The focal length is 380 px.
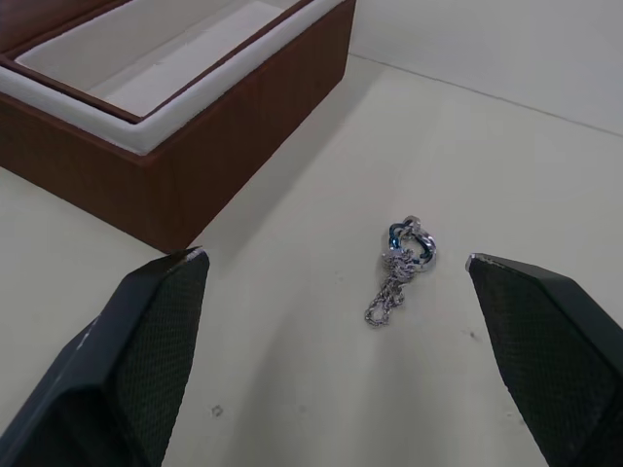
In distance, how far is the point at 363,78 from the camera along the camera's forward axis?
0.822ft

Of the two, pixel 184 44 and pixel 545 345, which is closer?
pixel 545 345

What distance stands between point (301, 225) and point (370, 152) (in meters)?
0.065

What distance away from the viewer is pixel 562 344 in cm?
6.6

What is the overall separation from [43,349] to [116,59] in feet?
0.518

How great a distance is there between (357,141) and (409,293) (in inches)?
3.75

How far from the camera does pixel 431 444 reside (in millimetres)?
115

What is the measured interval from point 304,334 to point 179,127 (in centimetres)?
8.3

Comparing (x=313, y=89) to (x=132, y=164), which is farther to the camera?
(x=313, y=89)

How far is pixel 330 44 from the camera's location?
210 millimetres

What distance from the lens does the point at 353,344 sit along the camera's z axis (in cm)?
13.5

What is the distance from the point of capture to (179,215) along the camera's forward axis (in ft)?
0.467

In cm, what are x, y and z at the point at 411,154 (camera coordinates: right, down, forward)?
(5.4, -4.1, 20.6)

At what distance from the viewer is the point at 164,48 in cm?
23.3

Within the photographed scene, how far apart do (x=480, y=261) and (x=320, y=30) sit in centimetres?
14.9

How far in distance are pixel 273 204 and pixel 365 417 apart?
0.096 meters

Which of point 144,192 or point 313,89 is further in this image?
point 313,89

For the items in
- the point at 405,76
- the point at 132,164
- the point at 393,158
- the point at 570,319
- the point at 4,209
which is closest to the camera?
the point at 570,319

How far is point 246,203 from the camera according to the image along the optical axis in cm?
17.3

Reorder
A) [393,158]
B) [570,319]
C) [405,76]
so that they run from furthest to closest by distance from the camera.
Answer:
[405,76] > [393,158] > [570,319]

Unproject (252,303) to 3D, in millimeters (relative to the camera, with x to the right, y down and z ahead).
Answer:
(-22, 27, 141)

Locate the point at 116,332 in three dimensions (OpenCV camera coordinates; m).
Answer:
(-0.031, 0.016, 0.061)

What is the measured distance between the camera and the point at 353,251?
16.1 centimetres
